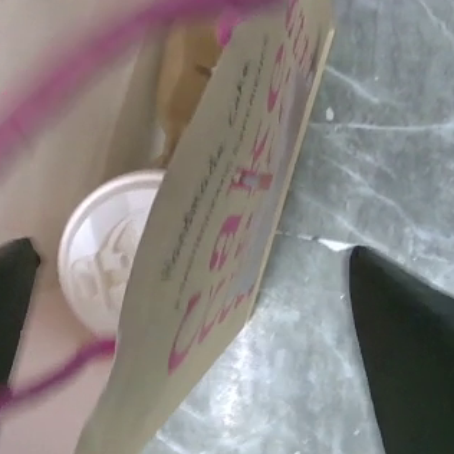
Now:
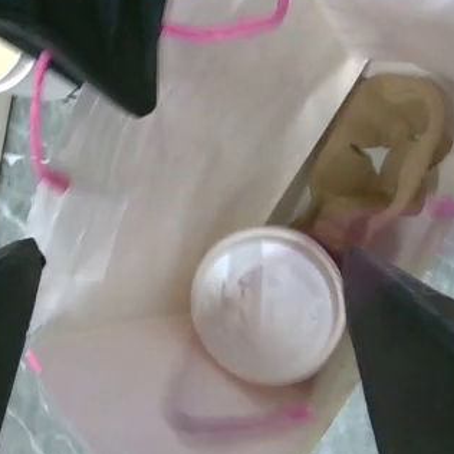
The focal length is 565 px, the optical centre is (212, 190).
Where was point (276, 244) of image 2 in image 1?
moved
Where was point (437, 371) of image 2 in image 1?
on the gripper
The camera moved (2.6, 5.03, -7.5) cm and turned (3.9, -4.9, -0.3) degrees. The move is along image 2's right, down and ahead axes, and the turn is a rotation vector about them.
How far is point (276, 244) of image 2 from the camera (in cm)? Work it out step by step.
In image 1: it moved, so can't triangulate
Depth by eye ~ 31.3 cm
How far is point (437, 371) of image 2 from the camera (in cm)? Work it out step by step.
In image 1: it moves with the camera, so can't triangulate
Depth by eye ~ 8.9 cm
